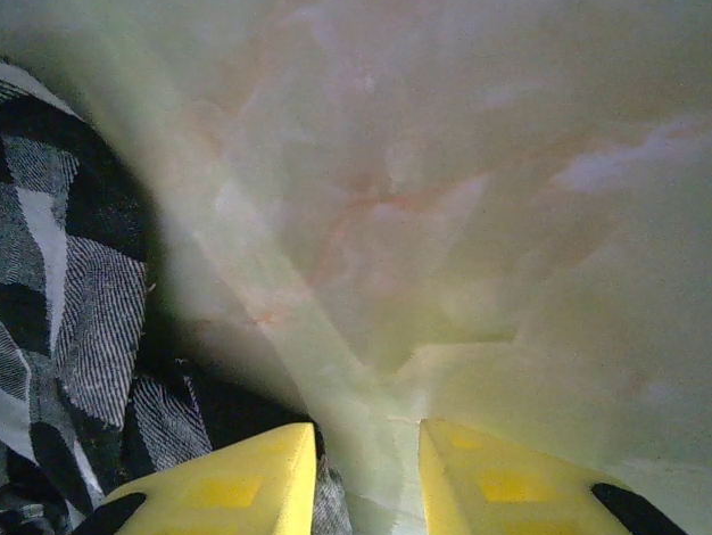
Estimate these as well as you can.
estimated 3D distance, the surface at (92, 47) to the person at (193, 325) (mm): Not in this picture.
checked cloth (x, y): (72, 302)
